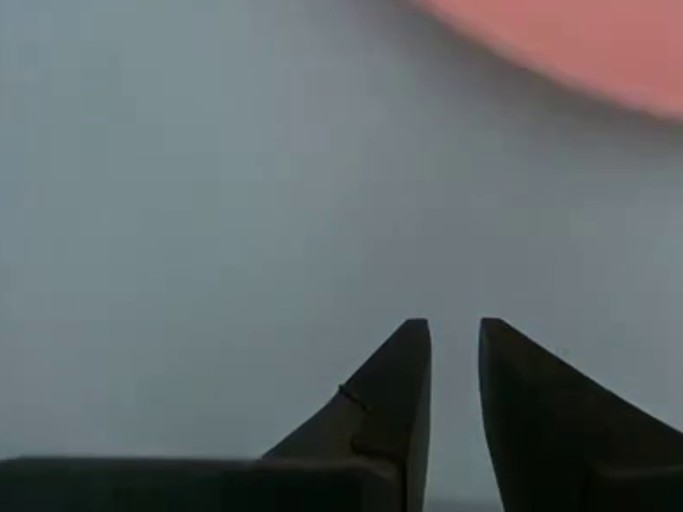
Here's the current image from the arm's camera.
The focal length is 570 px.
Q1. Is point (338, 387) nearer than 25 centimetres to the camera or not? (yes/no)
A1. Yes.

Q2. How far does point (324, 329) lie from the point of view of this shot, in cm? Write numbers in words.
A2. Fourteen centimetres.

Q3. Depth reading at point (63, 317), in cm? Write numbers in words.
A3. Fourteen centimetres.

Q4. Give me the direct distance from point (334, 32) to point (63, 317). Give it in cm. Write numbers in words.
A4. Nine centimetres.

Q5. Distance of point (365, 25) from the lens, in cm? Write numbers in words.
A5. Thirteen centimetres.

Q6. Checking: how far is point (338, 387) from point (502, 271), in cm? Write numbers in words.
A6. Five centimetres.

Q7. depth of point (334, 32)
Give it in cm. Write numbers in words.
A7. Thirteen centimetres.

